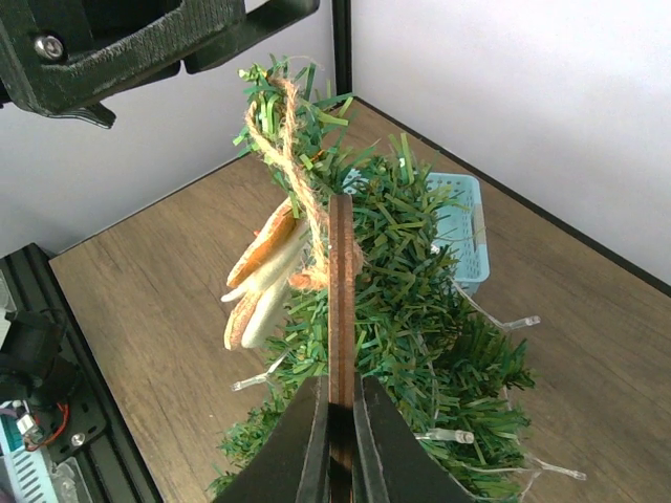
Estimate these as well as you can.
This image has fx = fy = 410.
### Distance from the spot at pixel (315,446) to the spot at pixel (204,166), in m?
0.897 m

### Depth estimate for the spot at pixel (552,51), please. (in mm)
582 mm

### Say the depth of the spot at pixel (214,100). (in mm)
807 mm

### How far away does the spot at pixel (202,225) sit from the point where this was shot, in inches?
29.0 in

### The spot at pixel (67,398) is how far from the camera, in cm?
53.9 cm

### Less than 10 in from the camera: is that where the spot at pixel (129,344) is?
no

